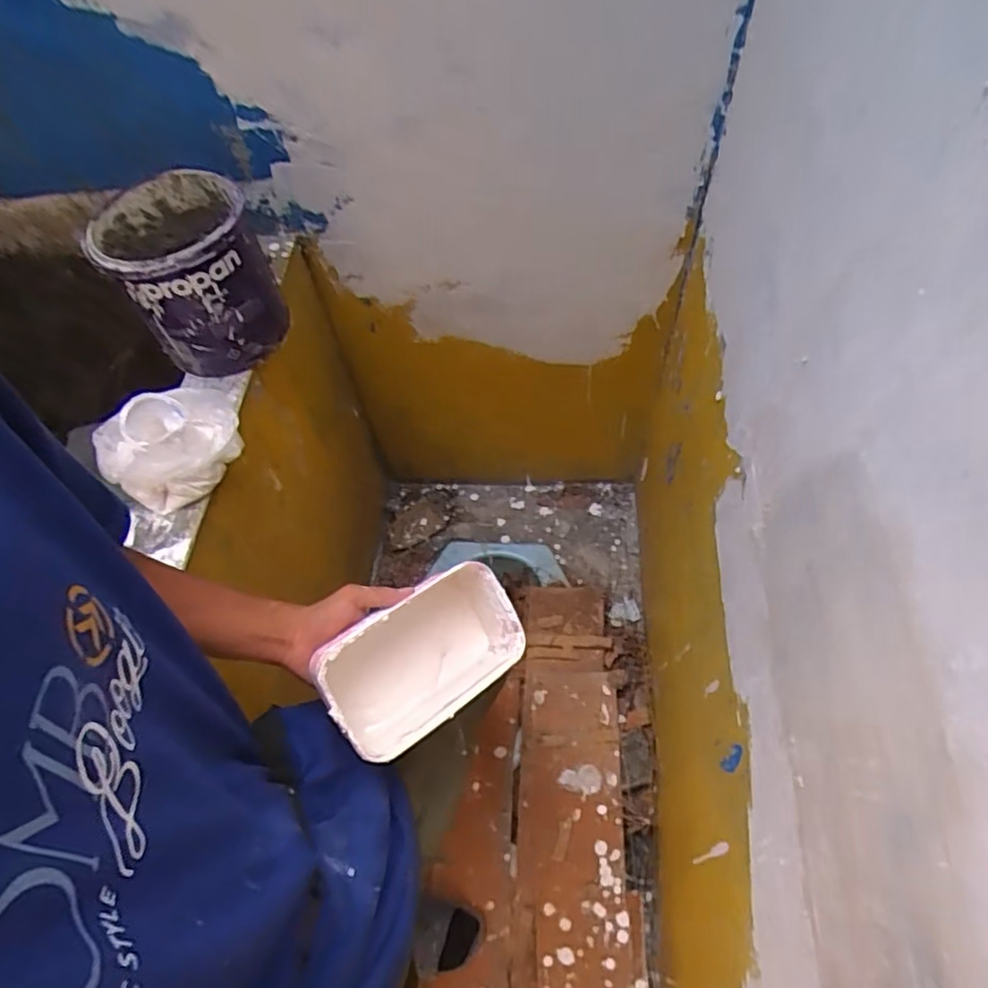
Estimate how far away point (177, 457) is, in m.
0.703
